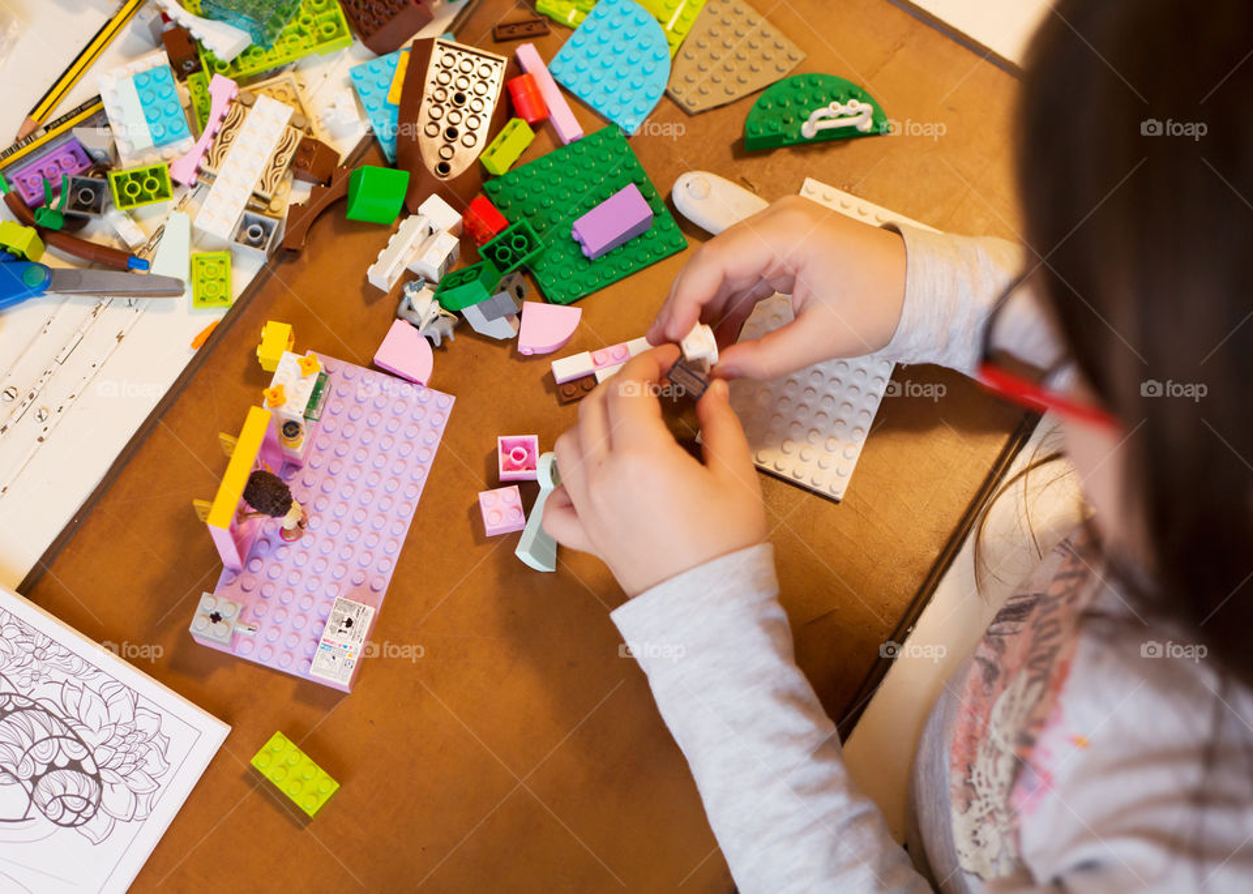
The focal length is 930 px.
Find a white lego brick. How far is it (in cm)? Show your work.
Position in the image: (242, 170)
Endpoints: (206, 243), (277, 101)
Apparent size = √((277 − 206)² + (243 − 101)²) = 159 px
Actual size ≈ 6.8 cm
Depth = focal length × actual size ÷ apparent size = 930 × 6.8 ÷ 159 = 39.8 cm
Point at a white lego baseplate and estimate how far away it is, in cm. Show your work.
Position in the image: (812, 396)
Endpoints: (799, 484), (841, 192)
Apparent size = √((841 − 799)² + (484 − 192)²) = 295 px
Actual size ≈ 12.0 cm
Depth = focal length × actual size ÷ apparent size = 930 × 12.0 ÷ 295 = 37.8 cm
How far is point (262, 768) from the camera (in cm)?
35.1
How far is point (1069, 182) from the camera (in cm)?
21.6
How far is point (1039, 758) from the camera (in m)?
0.28
